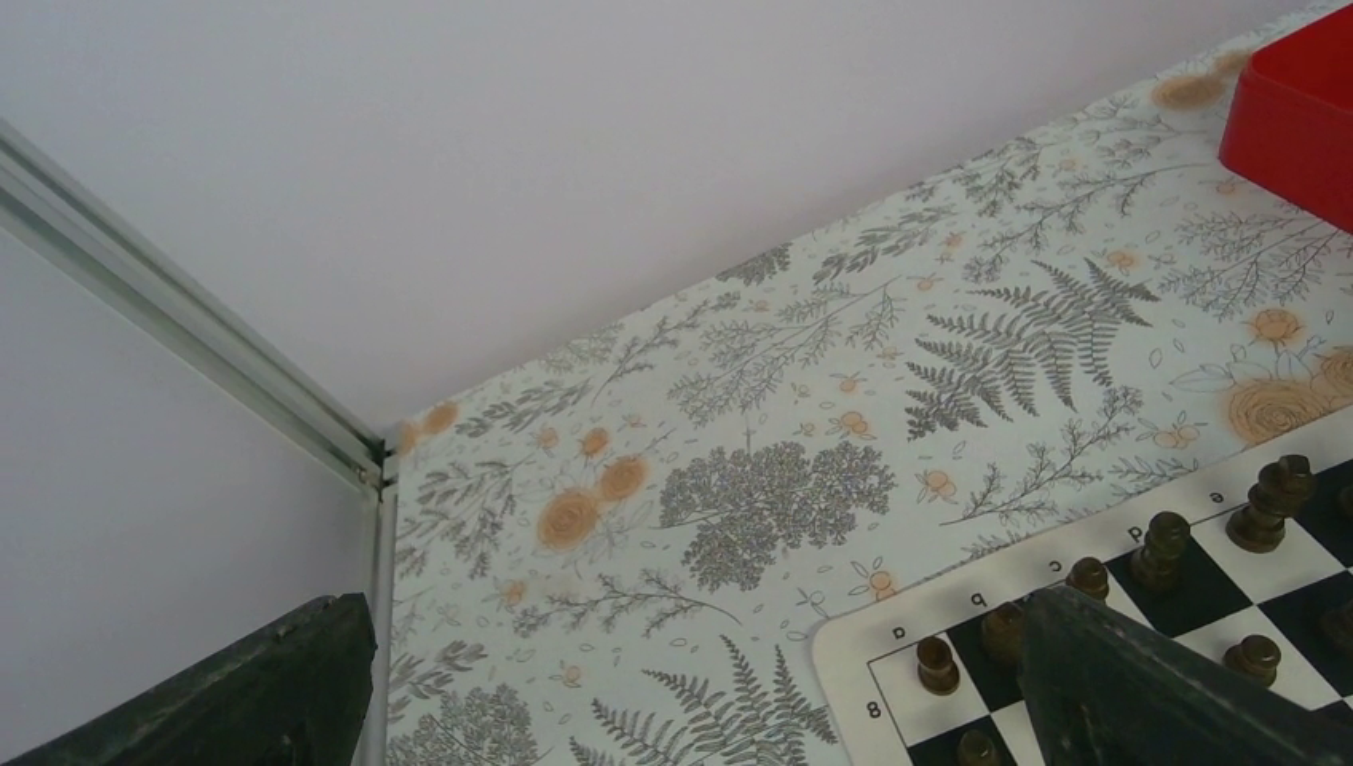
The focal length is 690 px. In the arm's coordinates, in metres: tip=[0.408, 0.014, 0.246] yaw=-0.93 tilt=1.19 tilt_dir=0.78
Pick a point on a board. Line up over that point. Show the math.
Board: at (1266, 594)
Spot straight below the gripper: below the image
Error right in the image ~ 0.160 m
Error up in the image ~ 0.082 m
Image right, in the arm's axes = (cos(yaw), sin(yaw)) = (cos(-0.93), sin(-0.93)) = (0.598, -0.802)
Image up, in the arm's axes = (-sin(yaw), cos(yaw)) = (0.802, 0.598)
Move = error right * image right + error up * image up = 0.160 * (0.598, -0.802) + 0.082 * (0.802, 0.598) = (0.161, -0.079) m
Goal = tip + move = (0.408, 0.014) + (0.161, -0.079) = (0.569, -0.065) m
Length of the move = sqrt(0.161**2 + (-0.079)**2) = 0.179 m
Lined up already (within 0.02 m)? 0.179 >= 0.02, so no
